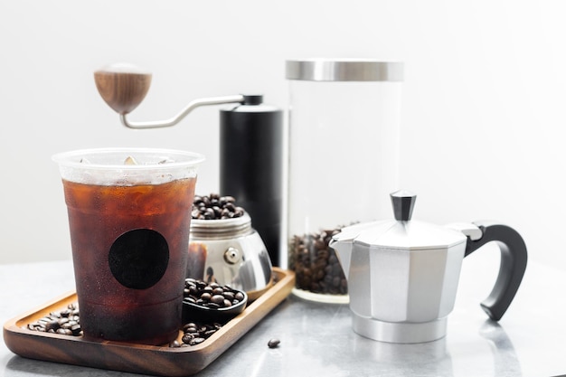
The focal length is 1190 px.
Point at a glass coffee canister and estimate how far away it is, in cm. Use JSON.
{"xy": [338, 162], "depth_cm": 108.0}
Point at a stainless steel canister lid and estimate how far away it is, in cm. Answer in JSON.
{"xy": [344, 70], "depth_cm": 103.5}
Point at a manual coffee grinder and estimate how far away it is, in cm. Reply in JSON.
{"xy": [235, 144], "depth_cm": 111.7}
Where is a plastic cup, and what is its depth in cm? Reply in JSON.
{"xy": [130, 239], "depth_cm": 87.3}
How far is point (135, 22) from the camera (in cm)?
143.9
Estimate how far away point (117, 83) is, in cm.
90.4
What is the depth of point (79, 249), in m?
0.884
